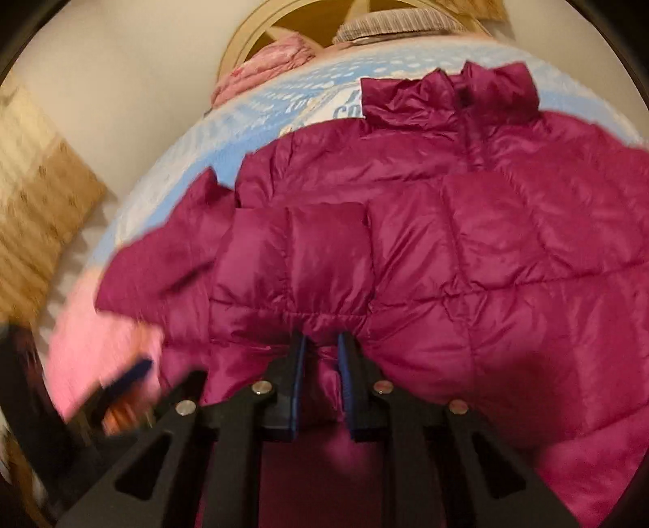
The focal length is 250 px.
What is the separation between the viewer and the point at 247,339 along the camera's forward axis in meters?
0.12

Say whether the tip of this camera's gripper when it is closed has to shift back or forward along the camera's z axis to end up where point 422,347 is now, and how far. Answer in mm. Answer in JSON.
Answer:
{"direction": "back", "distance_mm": 33}

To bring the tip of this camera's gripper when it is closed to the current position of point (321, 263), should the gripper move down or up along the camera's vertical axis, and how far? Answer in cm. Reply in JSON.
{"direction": "up", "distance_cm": 4.2}

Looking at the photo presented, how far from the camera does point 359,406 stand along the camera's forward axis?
6.8 cm

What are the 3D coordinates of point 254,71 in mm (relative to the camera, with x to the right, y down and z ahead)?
(-290, -942, 823)

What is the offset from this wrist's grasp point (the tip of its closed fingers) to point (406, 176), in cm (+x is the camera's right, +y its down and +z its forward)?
(5.9, -10.2, 1.9)

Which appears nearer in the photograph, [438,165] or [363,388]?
[363,388]

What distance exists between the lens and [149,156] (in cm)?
131.9

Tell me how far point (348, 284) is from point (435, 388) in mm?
63

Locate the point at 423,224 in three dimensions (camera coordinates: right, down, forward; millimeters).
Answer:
(55, -26, 118)

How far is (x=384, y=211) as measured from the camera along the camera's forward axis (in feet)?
0.42

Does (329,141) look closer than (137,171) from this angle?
Yes

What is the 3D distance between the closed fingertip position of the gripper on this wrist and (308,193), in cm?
10.2

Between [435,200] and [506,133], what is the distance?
0.10 m

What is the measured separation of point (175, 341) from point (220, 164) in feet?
0.77

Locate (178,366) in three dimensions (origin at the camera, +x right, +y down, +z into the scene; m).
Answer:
(-0.083, 0.055, 0.124)

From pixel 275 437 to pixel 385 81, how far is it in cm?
26.1

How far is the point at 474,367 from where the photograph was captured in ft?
0.27

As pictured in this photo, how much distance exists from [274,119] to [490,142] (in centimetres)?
29.1

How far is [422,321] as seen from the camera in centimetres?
10.2

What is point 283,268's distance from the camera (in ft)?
0.38

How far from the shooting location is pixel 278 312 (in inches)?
4.57

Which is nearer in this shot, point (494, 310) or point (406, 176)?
point (494, 310)

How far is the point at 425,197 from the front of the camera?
0.12m

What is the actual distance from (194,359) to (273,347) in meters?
0.05

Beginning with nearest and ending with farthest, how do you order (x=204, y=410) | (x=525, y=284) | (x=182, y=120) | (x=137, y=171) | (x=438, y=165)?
(x=204, y=410)
(x=525, y=284)
(x=438, y=165)
(x=137, y=171)
(x=182, y=120)

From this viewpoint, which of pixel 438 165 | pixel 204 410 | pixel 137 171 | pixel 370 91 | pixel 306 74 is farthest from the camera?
pixel 137 171
